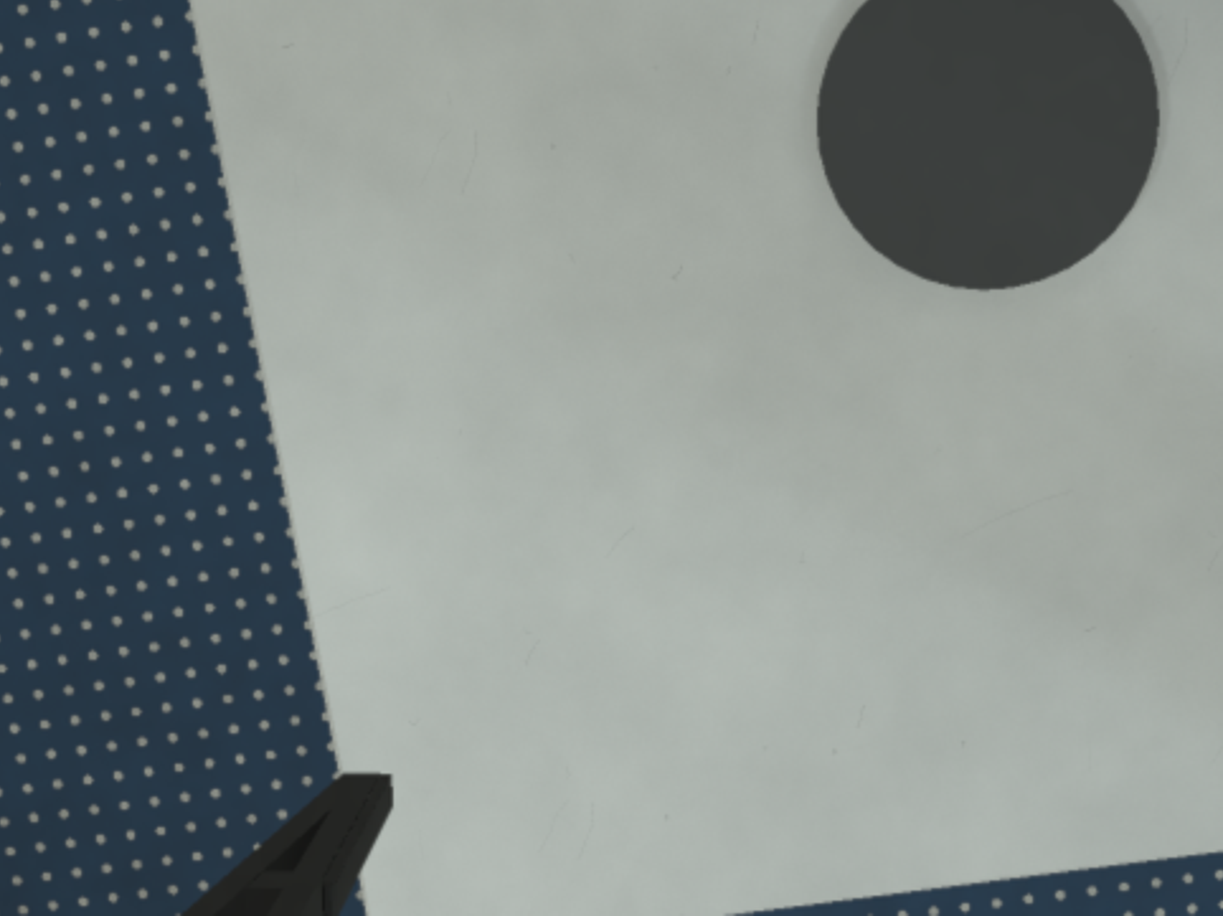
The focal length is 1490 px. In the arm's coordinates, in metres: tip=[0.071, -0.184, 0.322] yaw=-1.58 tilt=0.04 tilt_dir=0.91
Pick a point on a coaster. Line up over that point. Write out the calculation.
Coaster: pixel (988, 117)
Spot straight below the gripper: (813, 406)
Error right in the picture ≈ 0.047 m
Error up in the picture ≈ 0.079 m
Picture right, in the arm's axes = (cos(yaw), sin(yaw)) = (cos(-1.58), sin(-1.58)) = (-0.009, -1.000)
Picture up, in the arm's axes = (-sin(yaw), cos(yaw)) = (1.000, -0.009)
Move = error right · picture right + error up · picture up = 0.047 · (-0.009, -1.000) + 0.079 · (1.000, -0.009) = (0.079, -0.048) m
Target = tip + move = (0.071, -0.184) + (0.079, -0.048) = (0.150, -0.232) m
Length of the move = √(0.079² + (-0.048)²) = 0.092 m
Already lined up (within 0.02 m)? 0.092 ≥ 0.02, so no
